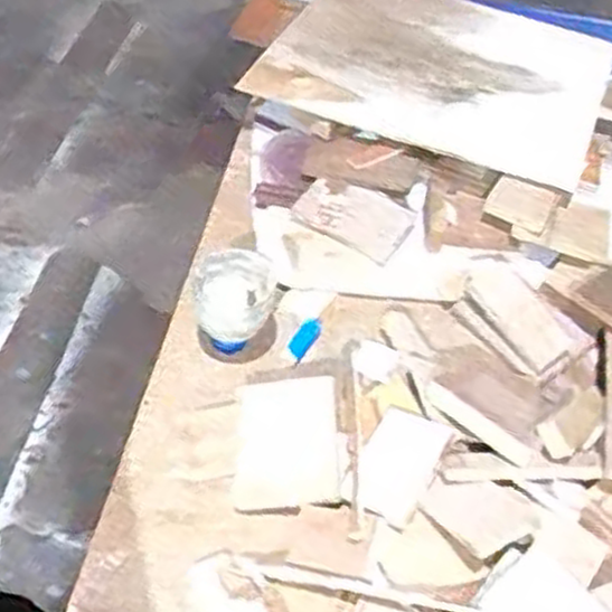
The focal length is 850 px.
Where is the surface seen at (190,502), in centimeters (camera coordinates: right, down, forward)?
(-8.6, 14.5, 63.5)

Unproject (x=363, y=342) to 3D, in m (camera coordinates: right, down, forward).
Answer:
(0.048, 0.031, 0.735)

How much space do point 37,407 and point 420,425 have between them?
1.05m

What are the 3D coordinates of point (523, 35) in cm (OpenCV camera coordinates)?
(24.4, -30.5, 96.1)

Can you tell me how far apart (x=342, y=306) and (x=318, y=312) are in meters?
0.02

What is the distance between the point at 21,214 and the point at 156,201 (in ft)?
0.97

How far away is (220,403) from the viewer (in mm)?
687

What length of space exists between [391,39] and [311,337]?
0.39 metres

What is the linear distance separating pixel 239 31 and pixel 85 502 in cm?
82.5

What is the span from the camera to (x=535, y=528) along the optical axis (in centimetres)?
60.5

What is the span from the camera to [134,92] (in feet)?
6.47

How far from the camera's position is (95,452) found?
1475 millimetres

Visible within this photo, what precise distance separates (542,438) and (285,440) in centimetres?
18.8

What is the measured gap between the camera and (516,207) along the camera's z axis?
80.3 cm

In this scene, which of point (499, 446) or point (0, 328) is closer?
point (499, 446)

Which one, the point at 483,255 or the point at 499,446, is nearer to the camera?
the point at 499,446

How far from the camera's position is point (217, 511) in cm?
63.0

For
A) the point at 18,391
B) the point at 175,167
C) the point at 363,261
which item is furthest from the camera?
the point at 175,167

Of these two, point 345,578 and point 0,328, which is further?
point 0,328

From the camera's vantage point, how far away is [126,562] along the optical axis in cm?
60.6

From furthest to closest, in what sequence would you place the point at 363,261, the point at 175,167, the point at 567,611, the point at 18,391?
1. the point at 175,167
2. the point at 18,391
3. the point at 363,261
4. the point at 567,611

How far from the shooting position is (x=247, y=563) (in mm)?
609

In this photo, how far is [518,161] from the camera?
0.81m
